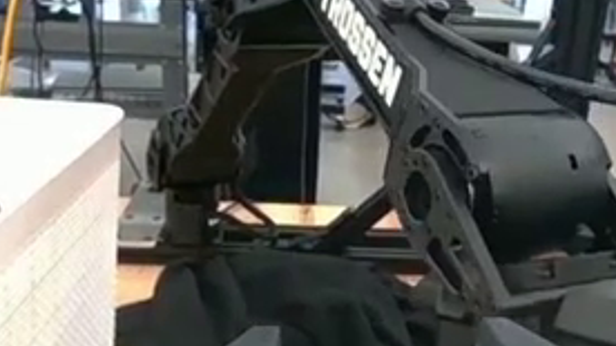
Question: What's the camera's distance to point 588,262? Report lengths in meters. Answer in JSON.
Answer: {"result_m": 0.27}

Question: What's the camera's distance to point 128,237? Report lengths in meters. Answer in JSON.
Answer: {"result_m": 0.75}

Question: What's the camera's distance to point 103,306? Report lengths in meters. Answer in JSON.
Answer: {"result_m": 0.47}

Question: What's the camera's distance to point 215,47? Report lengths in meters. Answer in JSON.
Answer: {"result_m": 0.49}

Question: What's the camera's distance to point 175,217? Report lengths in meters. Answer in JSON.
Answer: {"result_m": 0.73}

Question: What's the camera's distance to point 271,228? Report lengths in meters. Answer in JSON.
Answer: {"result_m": 0.77}

